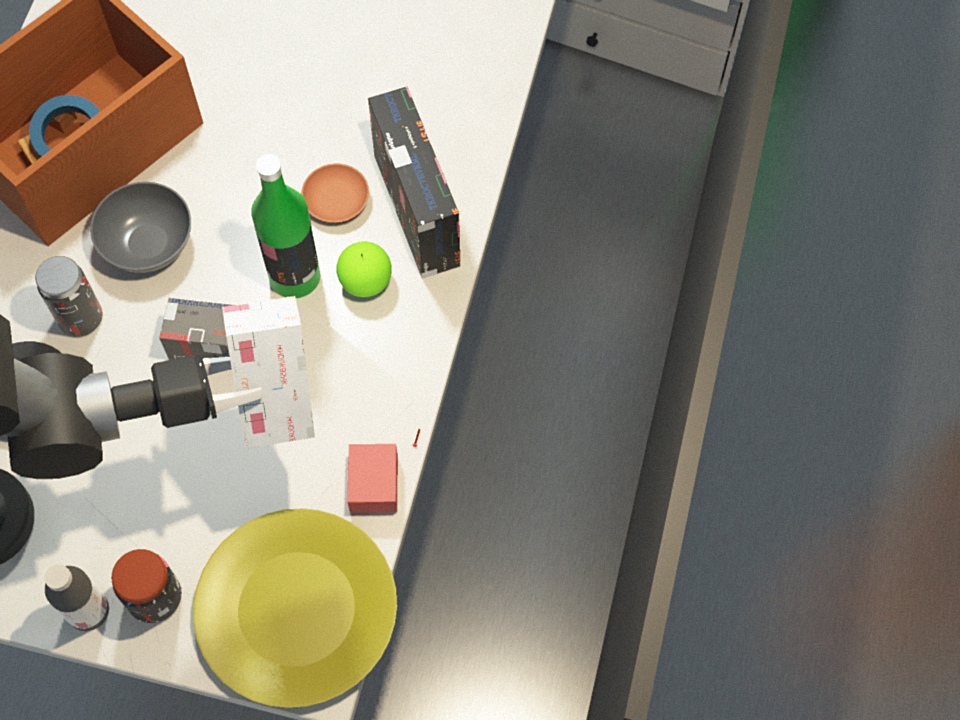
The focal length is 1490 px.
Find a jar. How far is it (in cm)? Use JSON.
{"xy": [146, 585], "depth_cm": 186.4}
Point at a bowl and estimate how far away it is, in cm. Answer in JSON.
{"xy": [335, 192], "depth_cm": 221.3}
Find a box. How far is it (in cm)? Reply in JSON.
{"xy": [372, 478], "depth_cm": 198.4}
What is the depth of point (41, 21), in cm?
213.7
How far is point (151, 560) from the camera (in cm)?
187.7
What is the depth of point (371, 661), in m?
1.908
